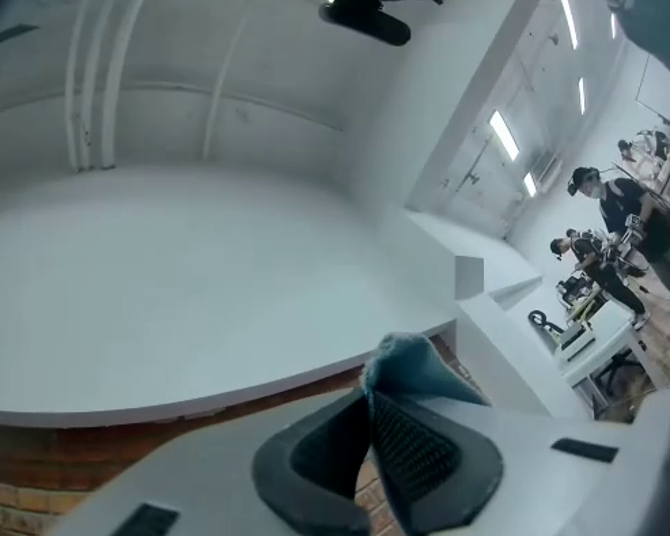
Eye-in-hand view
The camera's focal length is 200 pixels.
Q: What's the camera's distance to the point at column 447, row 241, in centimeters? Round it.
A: Approximately 93 cm.
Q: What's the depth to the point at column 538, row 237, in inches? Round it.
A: Depth: 118 in.
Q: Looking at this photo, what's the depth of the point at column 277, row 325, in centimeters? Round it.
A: That's 53 cm.
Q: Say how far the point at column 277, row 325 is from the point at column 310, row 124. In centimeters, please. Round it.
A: approx 177 cm
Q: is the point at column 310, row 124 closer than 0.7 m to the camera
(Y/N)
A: N.
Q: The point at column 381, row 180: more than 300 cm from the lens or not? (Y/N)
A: N.
